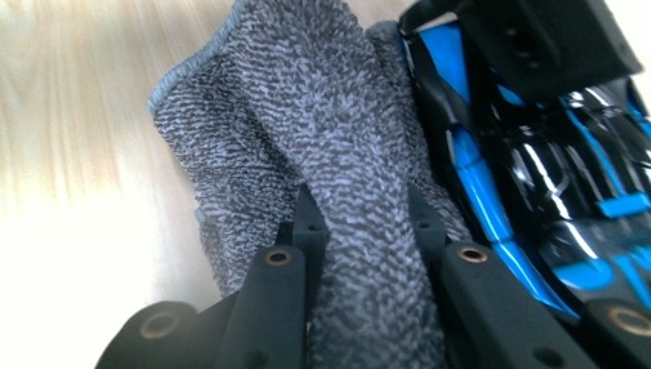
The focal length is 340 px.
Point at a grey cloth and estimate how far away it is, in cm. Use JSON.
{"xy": [307, 131], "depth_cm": 8.6}
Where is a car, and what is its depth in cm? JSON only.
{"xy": [536, 191], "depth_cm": 9.6}
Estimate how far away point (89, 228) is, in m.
0.14
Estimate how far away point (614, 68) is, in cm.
8.3
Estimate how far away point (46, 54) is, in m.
0.18
